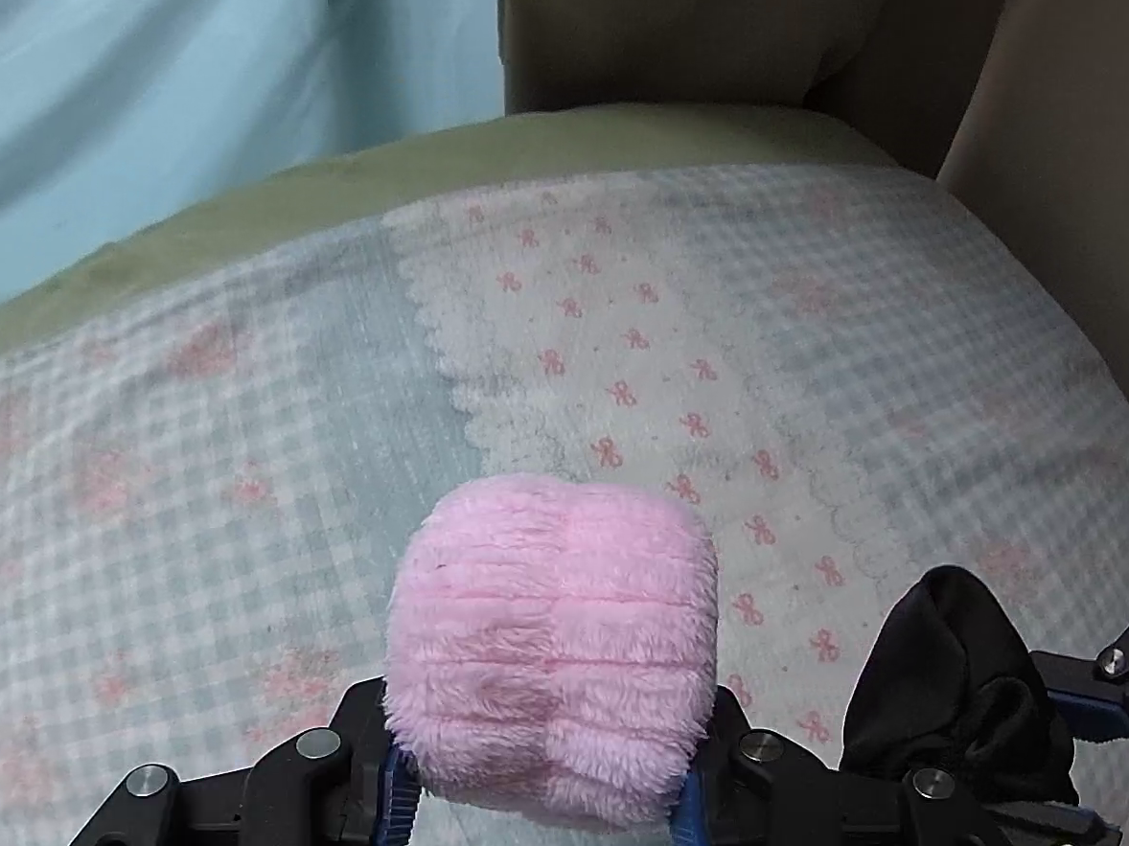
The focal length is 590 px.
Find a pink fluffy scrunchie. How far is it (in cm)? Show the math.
Position in the image: (554, 615)
Opposite edges: (388, 626), (714, 673)
Size in the image = √((714 - 388)² + (673 - 626)²) = 329 px
True size ≈ 5.4 cm
Distance = focal length × true size / size in the image = 590 × 5.4 / 329 = 9.7 cm
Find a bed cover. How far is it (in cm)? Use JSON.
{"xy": [112, 541], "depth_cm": 23.5}
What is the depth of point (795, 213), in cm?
37.8
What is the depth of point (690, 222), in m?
0.358
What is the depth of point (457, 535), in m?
0.099
